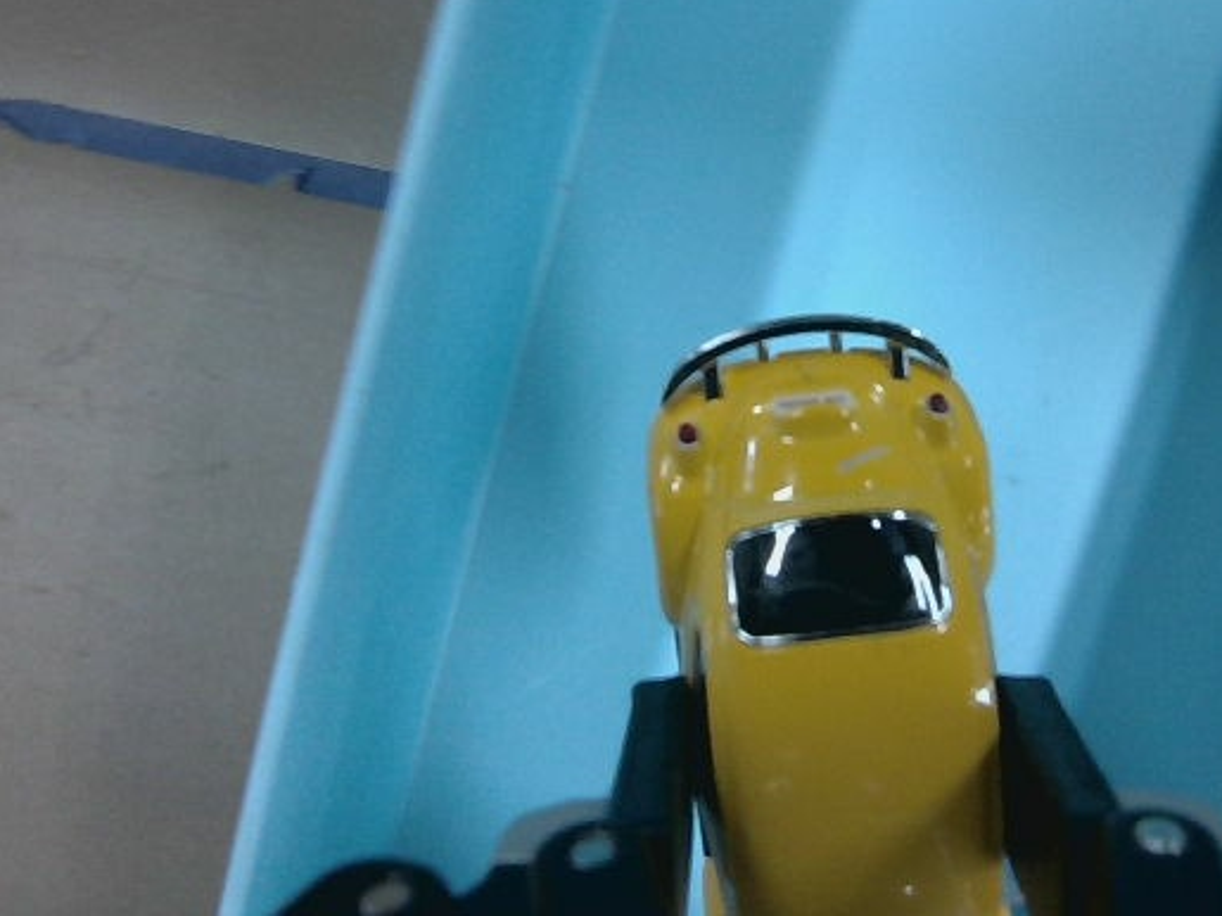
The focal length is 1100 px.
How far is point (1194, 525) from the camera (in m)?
0.292
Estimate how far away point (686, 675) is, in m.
0.153
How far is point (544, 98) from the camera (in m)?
0.247
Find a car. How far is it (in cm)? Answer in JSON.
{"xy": [819, 482], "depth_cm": 14.0}
